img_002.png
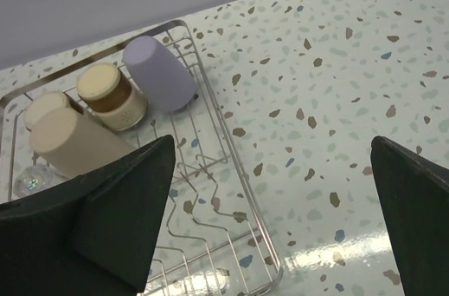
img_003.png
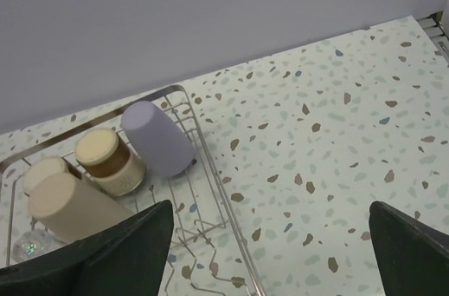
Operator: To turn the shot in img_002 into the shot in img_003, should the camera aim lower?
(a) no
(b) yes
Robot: a
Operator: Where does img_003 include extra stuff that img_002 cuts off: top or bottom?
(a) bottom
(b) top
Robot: b
